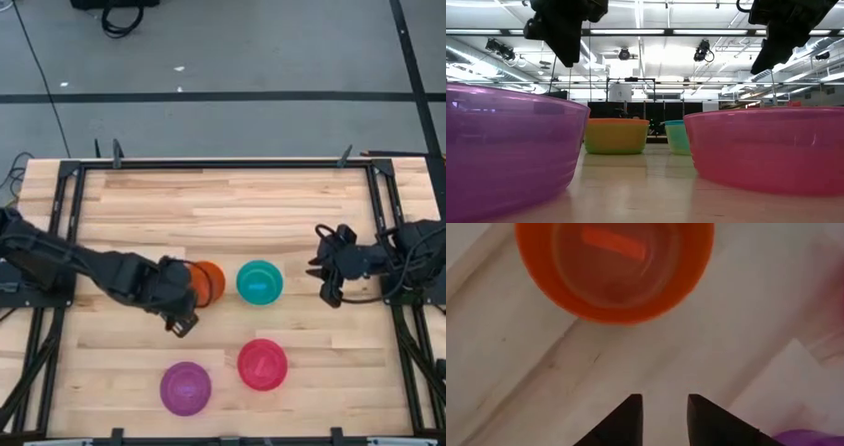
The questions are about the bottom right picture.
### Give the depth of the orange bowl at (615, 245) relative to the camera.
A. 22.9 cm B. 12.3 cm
A.

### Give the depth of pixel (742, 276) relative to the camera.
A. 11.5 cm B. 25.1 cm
B.

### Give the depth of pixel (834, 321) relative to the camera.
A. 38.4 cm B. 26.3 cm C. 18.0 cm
B.

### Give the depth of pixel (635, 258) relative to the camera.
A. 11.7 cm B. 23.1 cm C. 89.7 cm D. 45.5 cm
B.

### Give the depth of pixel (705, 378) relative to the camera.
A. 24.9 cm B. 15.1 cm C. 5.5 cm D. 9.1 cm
A.

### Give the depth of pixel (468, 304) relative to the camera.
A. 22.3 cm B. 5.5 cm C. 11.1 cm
A.

